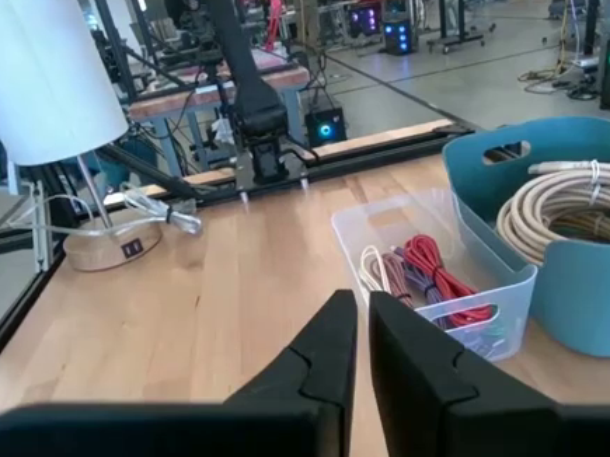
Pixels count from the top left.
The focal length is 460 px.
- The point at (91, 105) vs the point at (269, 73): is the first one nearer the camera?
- yep
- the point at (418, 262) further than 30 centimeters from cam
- yep
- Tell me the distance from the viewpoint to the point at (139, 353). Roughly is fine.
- Looks like 48 centimeters.
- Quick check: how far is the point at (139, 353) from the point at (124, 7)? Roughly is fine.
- It's about 254 centimeters.
